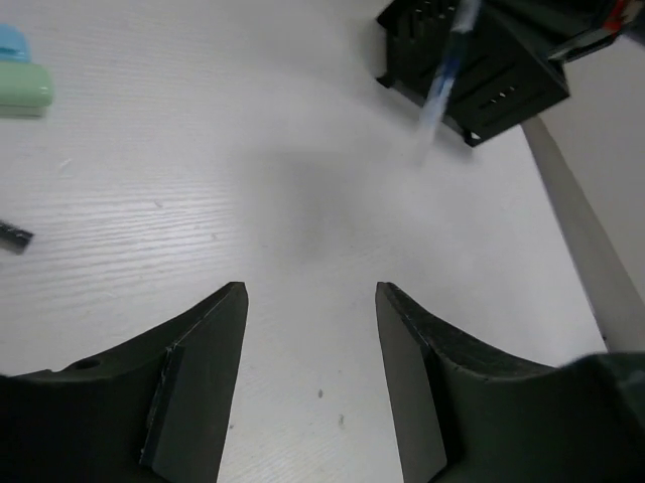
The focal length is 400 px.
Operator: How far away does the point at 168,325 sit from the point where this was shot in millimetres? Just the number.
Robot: 99
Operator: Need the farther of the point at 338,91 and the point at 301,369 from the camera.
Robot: point at 338,91
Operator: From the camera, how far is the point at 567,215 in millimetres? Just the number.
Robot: 722
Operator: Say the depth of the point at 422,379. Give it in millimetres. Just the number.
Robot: 82
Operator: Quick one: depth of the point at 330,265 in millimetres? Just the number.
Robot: 326
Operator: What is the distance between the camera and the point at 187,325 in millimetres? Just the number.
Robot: 98
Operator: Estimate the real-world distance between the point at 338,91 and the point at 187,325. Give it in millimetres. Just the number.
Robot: 352
